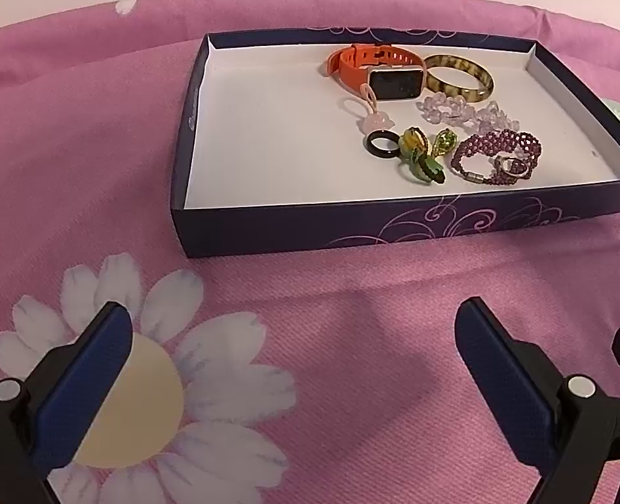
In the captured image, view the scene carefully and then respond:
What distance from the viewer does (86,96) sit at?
25.4 centimetres

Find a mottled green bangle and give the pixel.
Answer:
(459, 78)

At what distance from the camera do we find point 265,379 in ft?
0.485

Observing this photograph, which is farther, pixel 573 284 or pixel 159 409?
pixel 573 284

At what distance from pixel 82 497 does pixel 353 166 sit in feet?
0.677

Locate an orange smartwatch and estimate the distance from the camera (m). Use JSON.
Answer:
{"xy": [380, 75], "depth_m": 0.244}

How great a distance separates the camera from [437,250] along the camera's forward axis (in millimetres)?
188

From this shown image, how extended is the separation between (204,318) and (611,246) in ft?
0.737

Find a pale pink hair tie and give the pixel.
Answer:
[374,118]

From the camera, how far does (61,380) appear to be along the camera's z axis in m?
0.072

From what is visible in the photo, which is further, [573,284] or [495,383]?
[573,284]

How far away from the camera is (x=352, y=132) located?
9.39 inches

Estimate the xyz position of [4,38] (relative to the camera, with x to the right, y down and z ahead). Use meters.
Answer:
(-0.319, -0.207, 0.284)

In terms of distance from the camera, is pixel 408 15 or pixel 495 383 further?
pixel 408 15

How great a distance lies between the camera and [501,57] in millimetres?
301

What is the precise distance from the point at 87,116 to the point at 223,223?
16.5 cm

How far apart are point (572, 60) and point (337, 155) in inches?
12.17

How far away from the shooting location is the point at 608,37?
0.346 m

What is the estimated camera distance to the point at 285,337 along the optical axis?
0.159 metres

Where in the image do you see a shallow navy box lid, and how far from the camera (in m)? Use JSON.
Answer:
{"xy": [354, 219], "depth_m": 0.171}

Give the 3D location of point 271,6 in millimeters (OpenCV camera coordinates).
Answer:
(-33, -218, 311)
